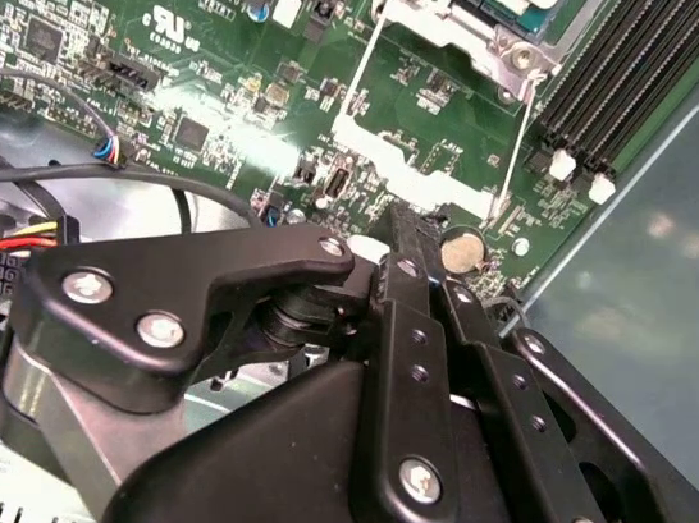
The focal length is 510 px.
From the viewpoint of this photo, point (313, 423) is 2.9 inches away.
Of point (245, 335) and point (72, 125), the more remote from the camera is point (72, 125).
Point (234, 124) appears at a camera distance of 7.9 inches.
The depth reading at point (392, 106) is 7.7 inches.
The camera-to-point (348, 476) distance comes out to 2.6 inches.
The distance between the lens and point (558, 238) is 8.8 inches.
